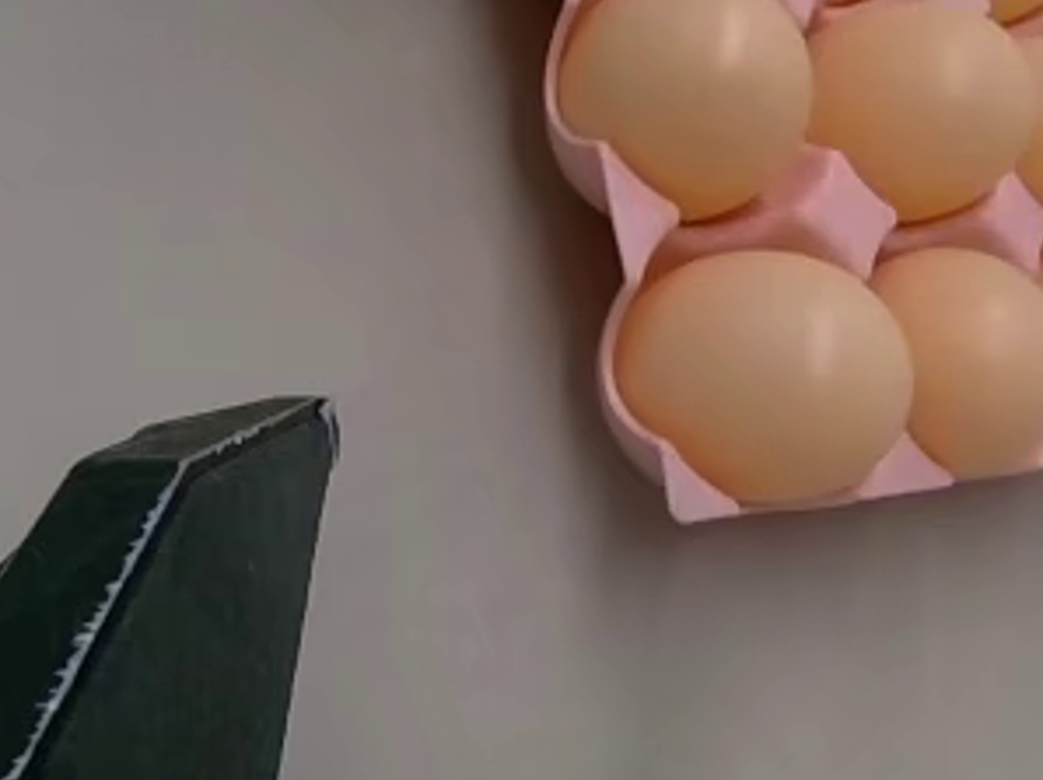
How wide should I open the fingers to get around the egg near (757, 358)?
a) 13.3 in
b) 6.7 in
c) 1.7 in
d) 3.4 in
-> c
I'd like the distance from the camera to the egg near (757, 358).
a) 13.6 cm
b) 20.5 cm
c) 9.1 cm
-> b
